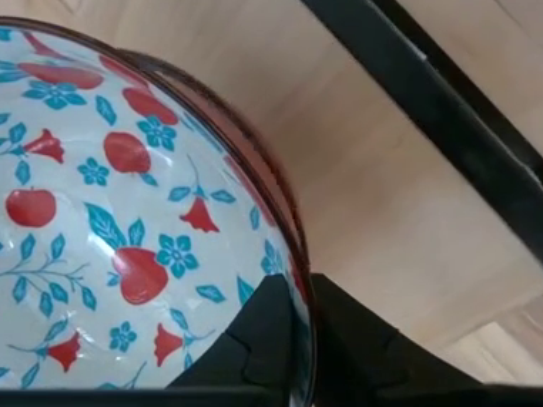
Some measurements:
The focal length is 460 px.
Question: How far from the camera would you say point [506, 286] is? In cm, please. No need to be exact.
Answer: 15 cm.

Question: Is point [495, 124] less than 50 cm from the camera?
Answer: yep

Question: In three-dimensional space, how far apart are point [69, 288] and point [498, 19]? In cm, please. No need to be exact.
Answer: My estimate is 26 cm.

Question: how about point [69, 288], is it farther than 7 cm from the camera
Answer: yep

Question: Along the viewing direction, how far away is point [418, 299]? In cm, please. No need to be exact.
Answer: That's 17 cm.

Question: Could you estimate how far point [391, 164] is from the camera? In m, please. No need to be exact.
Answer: Somewhere near 0.16 m.

